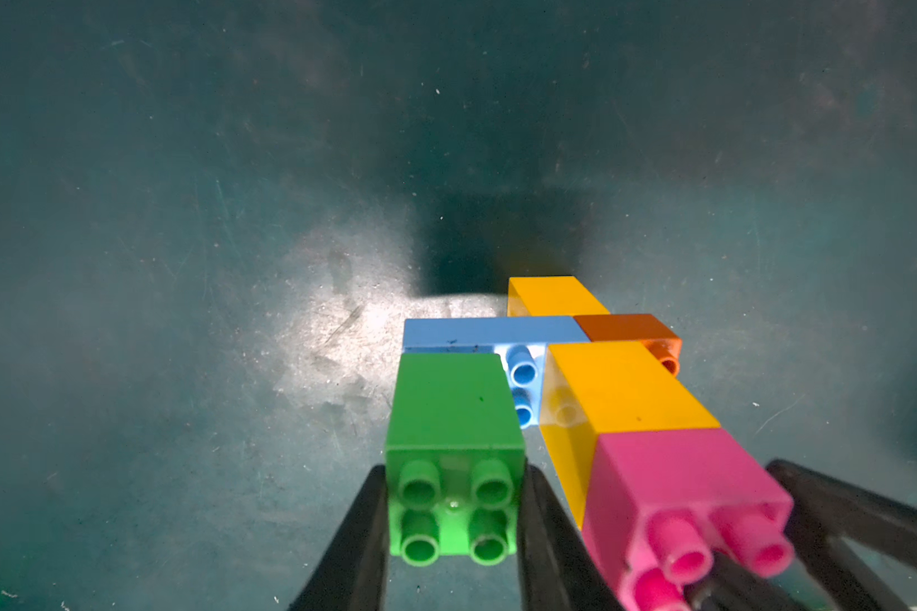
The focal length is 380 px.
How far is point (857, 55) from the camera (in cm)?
15.4
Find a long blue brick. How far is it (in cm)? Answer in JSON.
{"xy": [518, 339], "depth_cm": 12.3}
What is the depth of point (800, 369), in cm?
20.4
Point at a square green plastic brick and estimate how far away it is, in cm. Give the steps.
Location: (455, 442)
Edge pixels: (385, 459), (524, 459)
Span in pixels = 524 - 385 = 139 px
Real span ≈ 3.1 cm
Distance = focal length * real span / span in pixels = 380 * 3.1 / 139 = 8.5 cm
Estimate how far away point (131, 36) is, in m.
0.132
